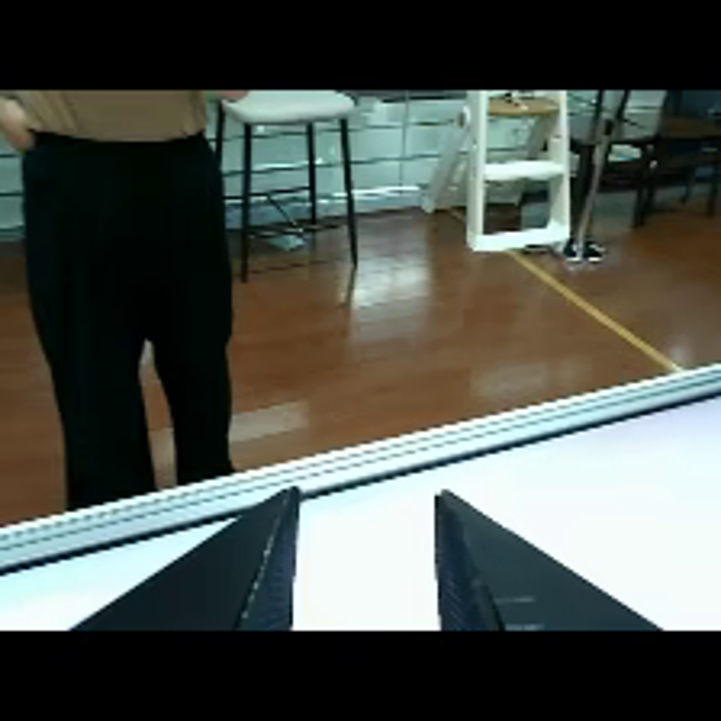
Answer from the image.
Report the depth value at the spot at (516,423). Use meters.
I'd estimate 1.041 m.
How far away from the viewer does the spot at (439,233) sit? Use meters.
Somewhere near 3.836 m.
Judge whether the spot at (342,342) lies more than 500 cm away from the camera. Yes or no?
No.
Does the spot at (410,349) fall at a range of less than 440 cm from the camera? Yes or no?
Yes.
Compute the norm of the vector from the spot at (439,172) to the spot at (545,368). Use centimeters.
About 163.7 cm.
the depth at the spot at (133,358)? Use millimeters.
Close to 1427 mm.
